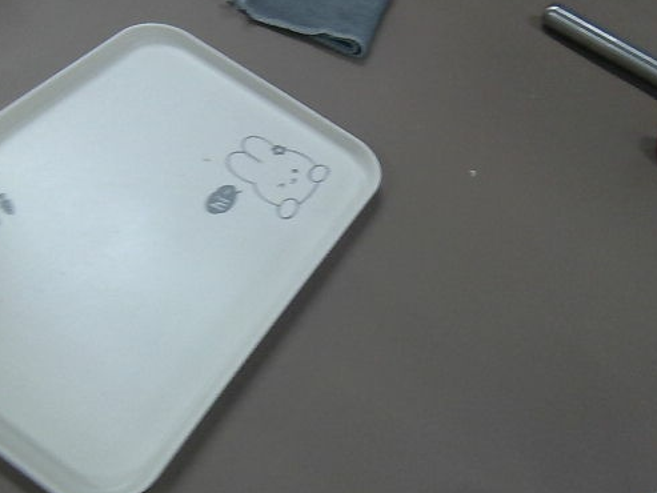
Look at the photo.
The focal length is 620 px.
[request] How far into the scene is the spot at pixel (x=319, y=387), counting from the camera? Give it in inches.
[reply] 14.2 in.
[request] How far into the scene is the spot at pixel (x=71, y=103), counting from the camera? Give it in inches.
[reply] 16.8 in.
[request] How far into the scene is the spot at pixel (x=271, y=445), counting from the camera? Give it in inches.
[reply] 13.1 in.
[request] How far into the scene is the spot at pixel (x=264, y=88), counting from the camera? Give it in inches.
[reply] 18.4 in.
[request] How far into the scene is the spot at pixel (x=528, y=376), counting from the camera? Give it in inches.
[reply] 15.7 in.
[request] How far into the scene is the spot at pixel (x=272, y=475), counting from the camera? Give it in inches.
[reply] 12.8 in.
[request] Could you estimate how far the spot at pixel (x=539, y=21) is from the camera? Give it in inches.
[reply] 24.6 in.
